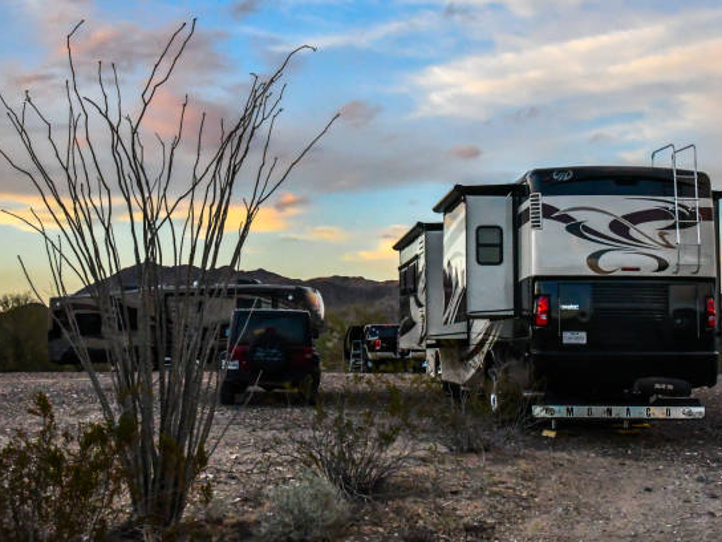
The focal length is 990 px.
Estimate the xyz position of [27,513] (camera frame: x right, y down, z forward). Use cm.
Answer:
(-194, 141, 573)

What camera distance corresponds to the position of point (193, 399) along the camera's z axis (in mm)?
6048

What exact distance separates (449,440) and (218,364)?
5.01m

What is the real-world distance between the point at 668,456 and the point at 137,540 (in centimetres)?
686

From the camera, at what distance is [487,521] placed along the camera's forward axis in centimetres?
756

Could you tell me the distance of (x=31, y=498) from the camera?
18.5 ft

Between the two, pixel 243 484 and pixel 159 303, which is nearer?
pixel 159 303

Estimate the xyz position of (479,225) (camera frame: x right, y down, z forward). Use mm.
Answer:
(1585, -611, 13145)

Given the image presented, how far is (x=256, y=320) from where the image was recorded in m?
17.1

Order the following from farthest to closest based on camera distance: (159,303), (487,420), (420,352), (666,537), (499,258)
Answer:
(420,352) > (499,258) > (487,420) > (666,537) > (159,303)

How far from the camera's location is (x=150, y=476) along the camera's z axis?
20.1ft

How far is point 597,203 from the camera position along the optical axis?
480 inches

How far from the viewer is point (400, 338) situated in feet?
67.7

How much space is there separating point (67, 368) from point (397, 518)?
28975mm

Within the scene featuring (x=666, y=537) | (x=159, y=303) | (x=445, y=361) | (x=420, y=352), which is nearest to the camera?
(x=159, y=303)

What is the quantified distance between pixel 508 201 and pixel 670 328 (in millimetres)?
2672

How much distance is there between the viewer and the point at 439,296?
1660cm

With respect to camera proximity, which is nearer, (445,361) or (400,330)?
(445,361)

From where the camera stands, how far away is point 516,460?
33.0 ft

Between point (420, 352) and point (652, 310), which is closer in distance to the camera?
point (652, 310)

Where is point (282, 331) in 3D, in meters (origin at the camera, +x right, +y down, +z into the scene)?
(-1.36, 1.04, 16.98)

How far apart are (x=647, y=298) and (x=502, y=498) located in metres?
4.78

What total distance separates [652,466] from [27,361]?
27.6 meters
